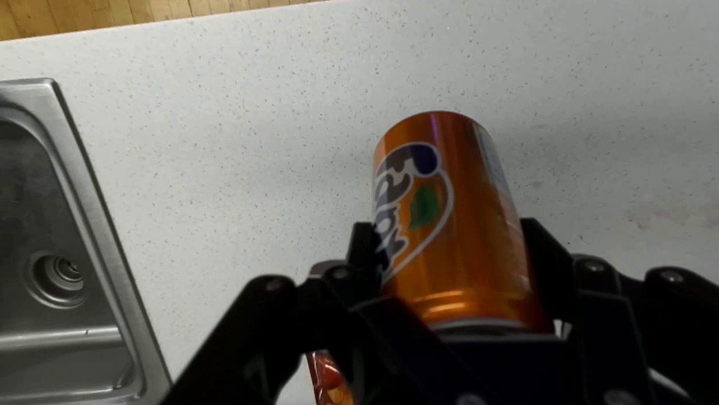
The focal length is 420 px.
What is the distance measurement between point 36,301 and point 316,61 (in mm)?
581

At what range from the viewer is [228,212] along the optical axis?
20.34 inches

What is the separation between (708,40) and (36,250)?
34.06 inches

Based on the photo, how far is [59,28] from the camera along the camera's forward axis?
128.0cm

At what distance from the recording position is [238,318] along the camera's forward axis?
0.103m

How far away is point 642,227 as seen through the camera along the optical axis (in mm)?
509

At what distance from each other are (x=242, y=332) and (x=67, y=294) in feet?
2.249

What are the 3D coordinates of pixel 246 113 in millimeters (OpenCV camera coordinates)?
(-126, -99, 475)

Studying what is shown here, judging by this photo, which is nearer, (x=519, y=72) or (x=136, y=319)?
(x=519, y=72)

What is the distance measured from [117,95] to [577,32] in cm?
49.9

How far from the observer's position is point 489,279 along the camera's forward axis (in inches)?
4.69

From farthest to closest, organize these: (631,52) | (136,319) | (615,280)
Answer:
(136,319), (631,52), (615,280)

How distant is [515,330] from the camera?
0.112 metres

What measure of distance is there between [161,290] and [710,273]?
70.8 centimetres

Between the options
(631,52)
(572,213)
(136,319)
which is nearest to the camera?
(631,52)

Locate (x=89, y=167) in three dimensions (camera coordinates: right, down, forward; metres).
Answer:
(-0.319, -0.041, 0.506)

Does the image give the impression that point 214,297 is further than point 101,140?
Yes

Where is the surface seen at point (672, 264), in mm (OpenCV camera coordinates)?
(394, 78, 527)

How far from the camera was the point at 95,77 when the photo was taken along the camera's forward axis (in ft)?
1.535

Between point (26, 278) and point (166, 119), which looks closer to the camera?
point (166, 119)

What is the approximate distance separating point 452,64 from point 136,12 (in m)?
1.174

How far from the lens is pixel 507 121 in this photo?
0.469 m

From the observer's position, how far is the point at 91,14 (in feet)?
4.125
